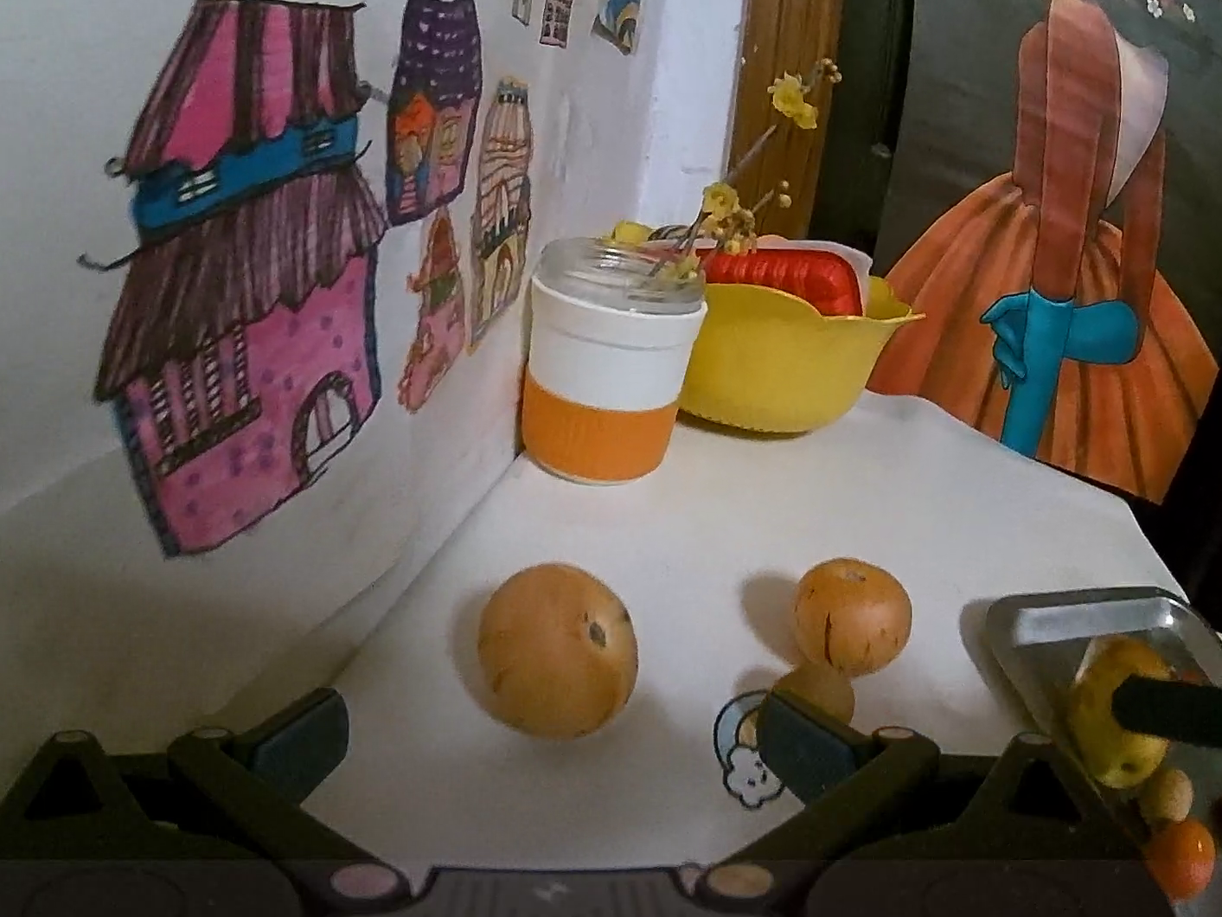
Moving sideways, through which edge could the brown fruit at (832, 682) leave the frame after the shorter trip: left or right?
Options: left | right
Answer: right
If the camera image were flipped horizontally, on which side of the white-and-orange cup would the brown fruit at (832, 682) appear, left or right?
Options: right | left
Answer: left
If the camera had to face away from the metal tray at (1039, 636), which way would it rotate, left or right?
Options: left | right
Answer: left
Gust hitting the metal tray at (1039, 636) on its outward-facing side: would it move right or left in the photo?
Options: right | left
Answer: left
